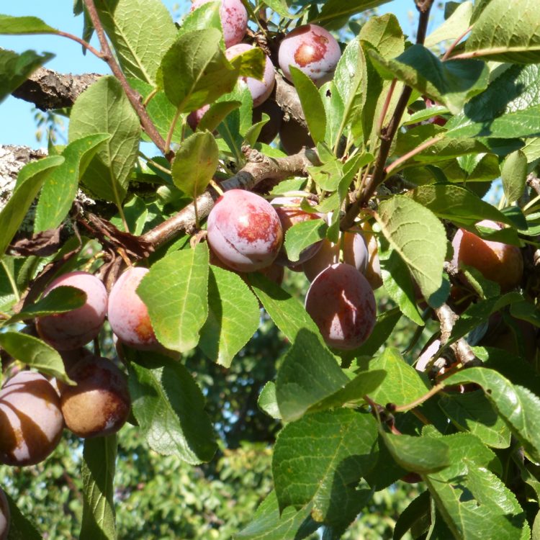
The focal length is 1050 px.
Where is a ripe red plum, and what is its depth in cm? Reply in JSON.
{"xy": [342, 306], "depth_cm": 55.0}
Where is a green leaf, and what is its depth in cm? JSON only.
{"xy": [121, 142], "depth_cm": 53.6}
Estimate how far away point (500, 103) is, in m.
0.519
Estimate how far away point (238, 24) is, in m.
0.693
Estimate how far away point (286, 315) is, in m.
0.528
